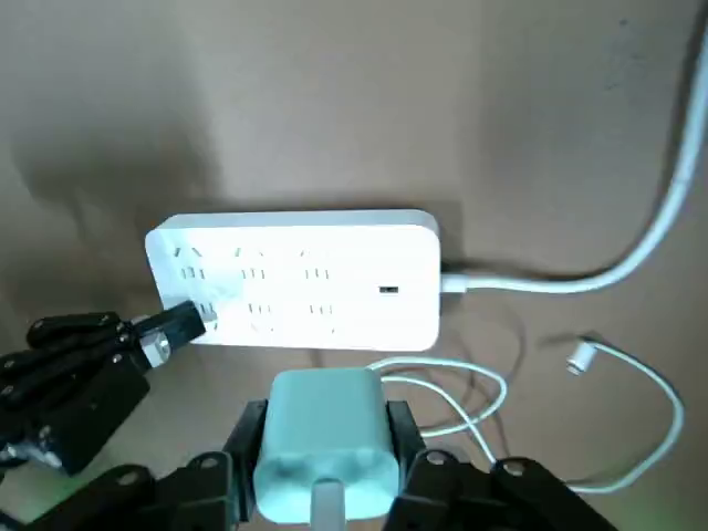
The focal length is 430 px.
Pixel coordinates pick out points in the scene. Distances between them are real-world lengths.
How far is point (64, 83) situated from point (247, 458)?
257 mm

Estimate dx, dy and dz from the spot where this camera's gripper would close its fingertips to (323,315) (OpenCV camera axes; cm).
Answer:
(-1.2, -2.4, 11.7)

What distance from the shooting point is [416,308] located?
26.1cm

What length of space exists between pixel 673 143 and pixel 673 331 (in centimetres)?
12.6

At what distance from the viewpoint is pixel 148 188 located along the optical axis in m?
0.278

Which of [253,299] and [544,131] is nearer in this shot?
[544,131]

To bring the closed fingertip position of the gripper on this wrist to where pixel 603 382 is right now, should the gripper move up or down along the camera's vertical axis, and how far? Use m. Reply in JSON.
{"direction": "down", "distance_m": 0.027}

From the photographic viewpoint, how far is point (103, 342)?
246 millimetres

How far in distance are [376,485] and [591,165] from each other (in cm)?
21.0

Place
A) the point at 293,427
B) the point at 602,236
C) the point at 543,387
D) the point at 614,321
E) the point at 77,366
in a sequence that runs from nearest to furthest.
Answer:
the point at 293,427 → the point at 77,366 → the point at 602,236 → the point at 614,321 → the point at 543,387

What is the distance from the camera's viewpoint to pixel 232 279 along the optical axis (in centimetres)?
27.0

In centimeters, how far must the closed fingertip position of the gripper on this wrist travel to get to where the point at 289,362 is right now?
18.0

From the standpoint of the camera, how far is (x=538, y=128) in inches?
9.21

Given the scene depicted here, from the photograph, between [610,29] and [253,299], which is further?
[253,299]

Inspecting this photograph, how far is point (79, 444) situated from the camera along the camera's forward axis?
0.207 m

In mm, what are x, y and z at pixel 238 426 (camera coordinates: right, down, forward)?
(-35, 47, 127)

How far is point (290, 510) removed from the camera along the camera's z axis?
124 millimetres

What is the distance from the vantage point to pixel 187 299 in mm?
282

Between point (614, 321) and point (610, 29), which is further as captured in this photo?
point (614, 321)

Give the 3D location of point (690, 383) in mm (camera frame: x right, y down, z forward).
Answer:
(232, 80, 295)

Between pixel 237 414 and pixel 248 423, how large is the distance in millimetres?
255

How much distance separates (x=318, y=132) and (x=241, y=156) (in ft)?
0.166

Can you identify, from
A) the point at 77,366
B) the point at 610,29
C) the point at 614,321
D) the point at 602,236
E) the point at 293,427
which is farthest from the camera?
the point at 614,321

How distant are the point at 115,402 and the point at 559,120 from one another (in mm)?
283

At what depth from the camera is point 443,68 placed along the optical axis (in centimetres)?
22.7

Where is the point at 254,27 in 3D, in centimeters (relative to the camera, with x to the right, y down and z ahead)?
(-5.4, -12.9, 22.9)

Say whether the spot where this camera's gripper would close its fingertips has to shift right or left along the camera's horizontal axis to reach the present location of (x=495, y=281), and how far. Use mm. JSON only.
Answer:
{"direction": "right", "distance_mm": 94}
